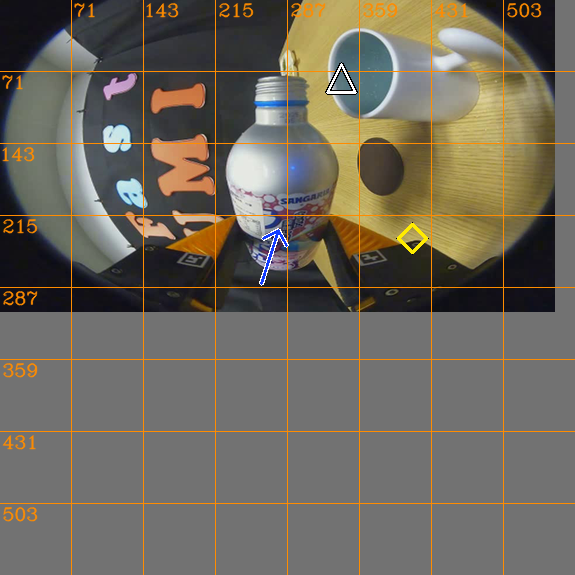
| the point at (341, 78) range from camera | 100 millimeters |
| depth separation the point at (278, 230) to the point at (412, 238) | 33 millimeters |
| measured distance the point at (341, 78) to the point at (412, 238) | 172 millimeters |
